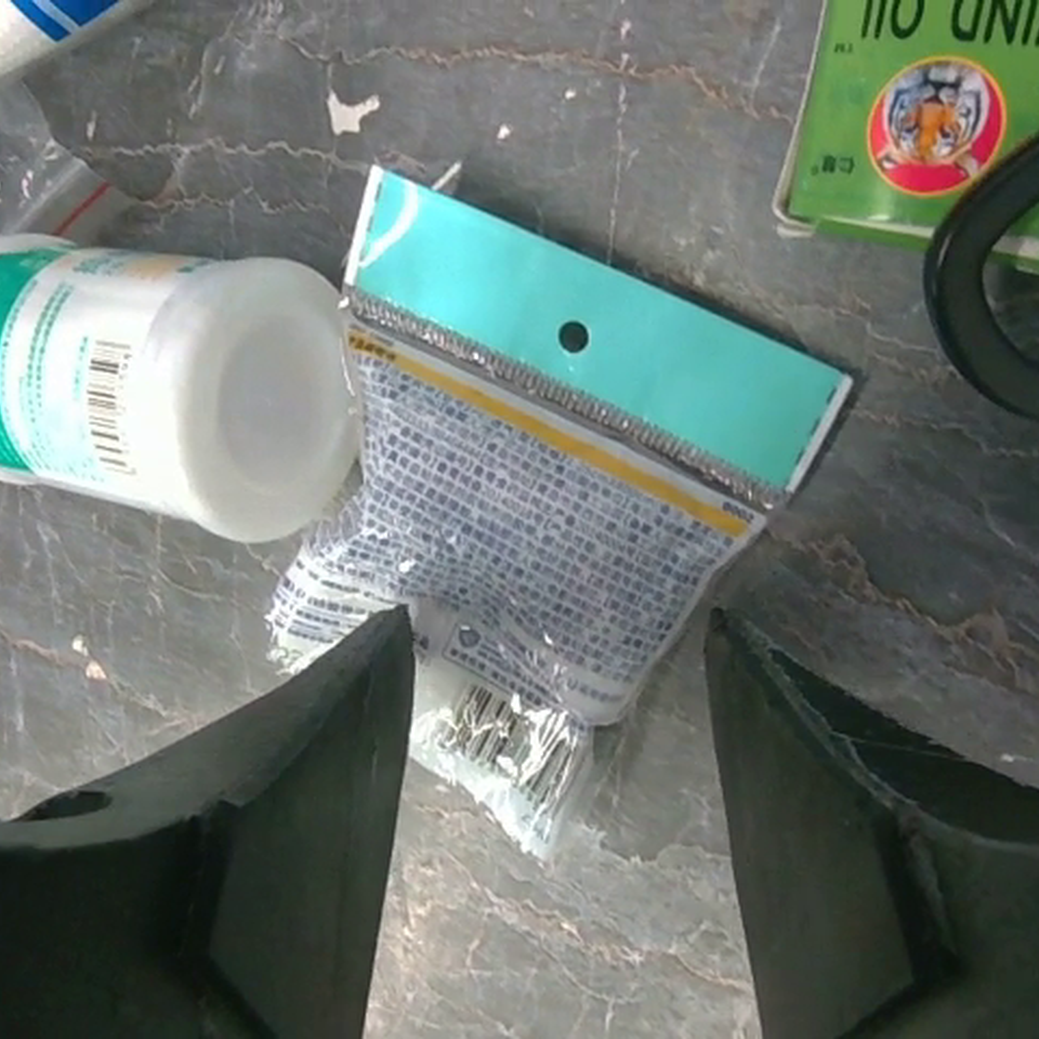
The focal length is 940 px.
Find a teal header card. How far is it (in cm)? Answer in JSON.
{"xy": [609, 336], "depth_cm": 14.2}
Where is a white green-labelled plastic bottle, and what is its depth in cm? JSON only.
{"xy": [89, 379], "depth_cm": 13.9}
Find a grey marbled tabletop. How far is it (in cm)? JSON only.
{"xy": [1001, 717], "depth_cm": 13.8}
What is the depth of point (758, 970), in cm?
11.5
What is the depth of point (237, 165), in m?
0.17
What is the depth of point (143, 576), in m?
0.21
